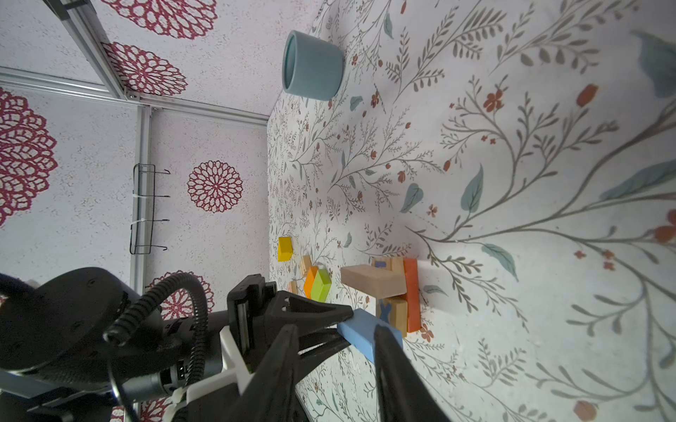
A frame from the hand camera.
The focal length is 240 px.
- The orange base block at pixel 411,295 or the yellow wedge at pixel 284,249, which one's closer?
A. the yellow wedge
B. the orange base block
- B.
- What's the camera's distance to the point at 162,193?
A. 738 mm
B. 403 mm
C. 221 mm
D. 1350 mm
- A.
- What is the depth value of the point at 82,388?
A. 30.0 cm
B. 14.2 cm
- B.
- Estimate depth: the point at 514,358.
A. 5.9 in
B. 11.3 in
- A.
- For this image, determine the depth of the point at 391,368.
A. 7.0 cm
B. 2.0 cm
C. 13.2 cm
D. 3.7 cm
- A.
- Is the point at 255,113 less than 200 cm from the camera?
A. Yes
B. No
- A.
